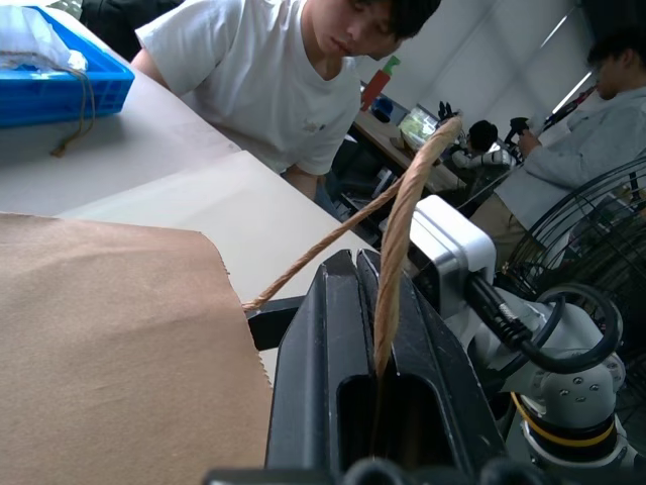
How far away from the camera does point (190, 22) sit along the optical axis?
2.249ft

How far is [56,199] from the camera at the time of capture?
0.325m

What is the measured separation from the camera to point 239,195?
1.760 feet

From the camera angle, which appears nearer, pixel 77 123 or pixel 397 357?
pixel 397 357

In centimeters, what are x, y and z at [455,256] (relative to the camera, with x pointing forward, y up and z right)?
(17.4, -0.5, 5.8)

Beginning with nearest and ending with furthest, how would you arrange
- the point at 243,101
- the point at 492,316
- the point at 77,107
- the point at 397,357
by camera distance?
the point at 397,357
the point at 492,316
the point at 77,107
the point at 243,101

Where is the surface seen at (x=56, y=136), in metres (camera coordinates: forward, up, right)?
(0.391, 0.109, -0.266)

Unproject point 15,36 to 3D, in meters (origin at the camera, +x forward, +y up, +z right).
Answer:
(0.350, 0.188, -0.275)

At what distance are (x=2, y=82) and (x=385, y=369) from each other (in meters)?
0.408

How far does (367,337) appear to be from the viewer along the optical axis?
6.6 centimetres

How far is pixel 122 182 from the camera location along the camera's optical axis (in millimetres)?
403

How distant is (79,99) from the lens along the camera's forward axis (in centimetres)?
41.1

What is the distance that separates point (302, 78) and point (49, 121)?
520mm

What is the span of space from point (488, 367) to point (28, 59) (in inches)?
18.43

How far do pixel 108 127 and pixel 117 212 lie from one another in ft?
0.519

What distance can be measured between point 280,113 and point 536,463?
0.741m

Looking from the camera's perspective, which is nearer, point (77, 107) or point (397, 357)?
point (397, 357)

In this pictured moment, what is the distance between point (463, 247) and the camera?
0.576 ft

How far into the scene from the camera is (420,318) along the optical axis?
6.9 centimetres

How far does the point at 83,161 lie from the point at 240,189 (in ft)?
0.672

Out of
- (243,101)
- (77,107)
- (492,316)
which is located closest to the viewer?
(492,316)

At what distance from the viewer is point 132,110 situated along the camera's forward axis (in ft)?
1.740

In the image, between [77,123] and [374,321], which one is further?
[77,123]
